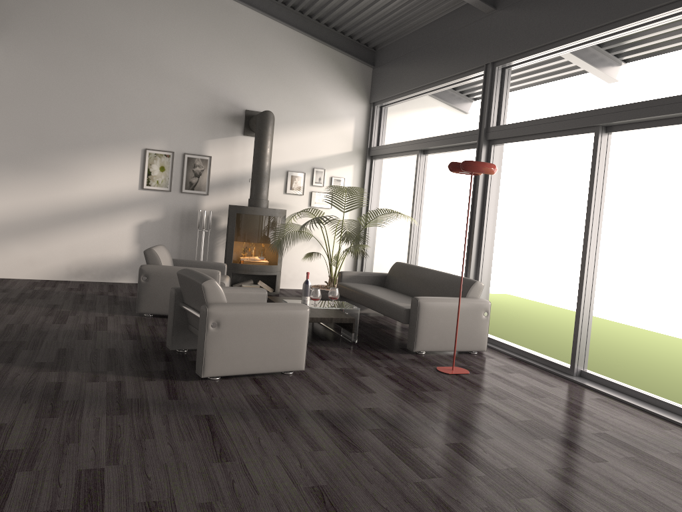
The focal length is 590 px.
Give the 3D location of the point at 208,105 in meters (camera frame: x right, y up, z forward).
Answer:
(-1.94, 1.87, 8.66)

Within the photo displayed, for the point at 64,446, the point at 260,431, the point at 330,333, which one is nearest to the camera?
the point at 64,446

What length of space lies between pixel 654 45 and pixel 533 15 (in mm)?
1810

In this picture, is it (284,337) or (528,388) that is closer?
(284,337)

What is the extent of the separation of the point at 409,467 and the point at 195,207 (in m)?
6.37

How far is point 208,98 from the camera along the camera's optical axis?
8.65m

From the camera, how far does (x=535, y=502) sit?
277 centimetres

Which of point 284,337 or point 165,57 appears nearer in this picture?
point 284,337

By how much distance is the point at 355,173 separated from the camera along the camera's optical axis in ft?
31.4

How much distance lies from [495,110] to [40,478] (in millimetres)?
5545

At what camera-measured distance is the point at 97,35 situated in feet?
26.4

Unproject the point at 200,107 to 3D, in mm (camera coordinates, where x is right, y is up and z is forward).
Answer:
(-2048, 1831, 8620)

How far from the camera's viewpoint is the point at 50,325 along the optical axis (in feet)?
17.8

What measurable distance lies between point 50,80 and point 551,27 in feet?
20.7

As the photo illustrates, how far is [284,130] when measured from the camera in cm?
910

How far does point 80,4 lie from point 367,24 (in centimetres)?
398

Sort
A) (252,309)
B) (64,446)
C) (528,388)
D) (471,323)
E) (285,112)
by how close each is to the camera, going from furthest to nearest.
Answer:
1. (285,112)
2. (471,323)
3. (528,388)
4. (252,309)
5. (64,446)

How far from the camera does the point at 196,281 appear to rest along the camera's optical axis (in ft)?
14.2

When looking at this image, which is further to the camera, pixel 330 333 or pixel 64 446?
pixel 330 333

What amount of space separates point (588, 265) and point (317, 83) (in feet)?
17.9

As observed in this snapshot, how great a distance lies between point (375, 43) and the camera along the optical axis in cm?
920

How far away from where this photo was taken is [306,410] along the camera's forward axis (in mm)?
3753

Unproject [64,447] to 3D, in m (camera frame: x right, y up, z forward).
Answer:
(-1.36, -1.05, 2.90)
